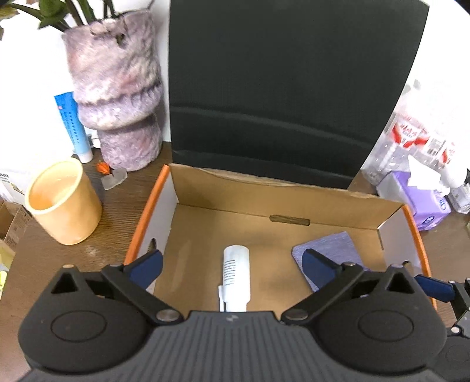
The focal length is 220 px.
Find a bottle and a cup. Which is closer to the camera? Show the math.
Bottle: pixel (236, 275), depth ≈ 21.6 cm
Cup: pixel (63, 203), depth ≈ 19.2 cm
Depths: 19.2 < 21.6
Closer: cup
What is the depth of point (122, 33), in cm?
16.6
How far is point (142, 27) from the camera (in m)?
0.179
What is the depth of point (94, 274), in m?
0.081
